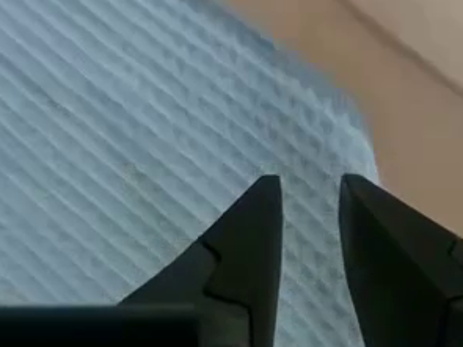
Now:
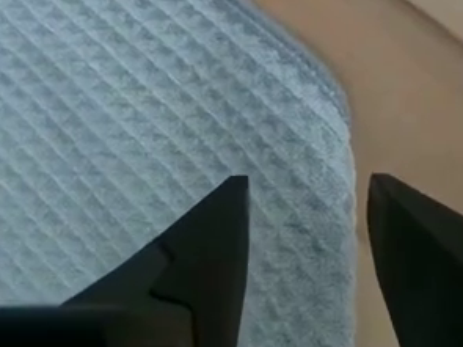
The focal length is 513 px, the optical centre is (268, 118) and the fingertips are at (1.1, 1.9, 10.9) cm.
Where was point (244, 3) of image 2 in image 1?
[279, 50]
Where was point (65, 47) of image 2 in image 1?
[121, 86]
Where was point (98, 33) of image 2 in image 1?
[152, 74]
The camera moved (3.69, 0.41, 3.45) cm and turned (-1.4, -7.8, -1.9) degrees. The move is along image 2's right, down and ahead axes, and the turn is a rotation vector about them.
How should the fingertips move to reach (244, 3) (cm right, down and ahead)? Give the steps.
In image 1: (279, 50)
Lens distortion: small
With the camera's turn undone = (279, 50) rotated by (1.4, 7.8, 1.9) degrees = (352, 38)
Disparity in x = 352 - 244 = 108 px
Pixels from centre = 352 - 268 = 84 px
Depth = (focal length × move right - pixels from centre × move ahead) / disparity = (513 × 3.69 - 84 × 3.45) / 108 = (1892.97 - 289.8) / 108 = 1603.17 / 108 = 14.8 cm
Right of the camera = (x - centre x) × depth / focal length = (244 - 268) × 14.8 / 513 = -0.7 cm
Down from the camera = (y - centre y) × depth / focal length = (3 - 118) × 14.8 / 513 = -3.3 cm
From the fingertips = (right, down, depth) - fingertips = (-0.7, -3.3, 14.8) - (1.1, 1.9, 10.9) = (-1.8, -5.2, 3.9) cm
Between the fingers? no
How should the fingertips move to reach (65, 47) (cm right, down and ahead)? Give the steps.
In image 1: (121, 86)
Lens distortion: small
With the camera's turn undone = (121, 86) rotated by (1.4, 7.8, 1.9) degrees = (195, 71)
Disparity in x = 195 - 65 = 130 px
Pixels from centre = 195 - 268 = -73 px
Depth = (focal length × move right - pixels from centre × move ahead) / disparity = (513 × 3.69 - (-73) × 3.45) / 130 = (1892.97 - (-251.85)) / 130 = 2144.82 / 130 = 16.5 cm
Right of the camera = (x - centre x) × depth / focal length = (65 - 268) × 16.5 / 513 = -6.5 cm
Down from the camera = (y - centre y) × depth / focal length = (47 - 118) × 16.5 / 513 = -2.3 cm
From the fingertips = (right, down, depth) - fingertips = (-6.5, -2.3, 16.5) - (1.1, 1.9, 10.9) = (-7.6, -4.2, 5.6) cm
Between the fingers? no
